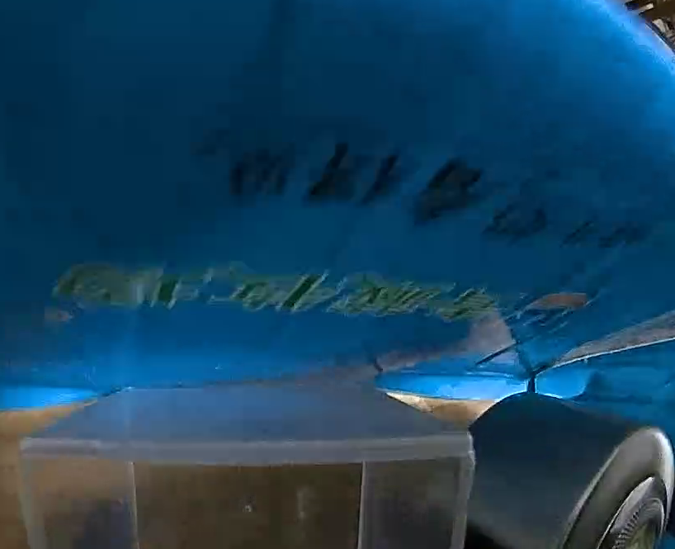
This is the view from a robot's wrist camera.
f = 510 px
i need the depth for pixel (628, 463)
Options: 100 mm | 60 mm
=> 100 mm
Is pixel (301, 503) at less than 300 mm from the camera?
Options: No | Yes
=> Yes
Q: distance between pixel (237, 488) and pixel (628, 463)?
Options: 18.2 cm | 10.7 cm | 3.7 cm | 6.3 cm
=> 10.7 cm
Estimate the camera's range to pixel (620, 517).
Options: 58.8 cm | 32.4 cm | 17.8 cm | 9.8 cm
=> 9.8 cm
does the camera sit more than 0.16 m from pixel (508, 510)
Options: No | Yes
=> No
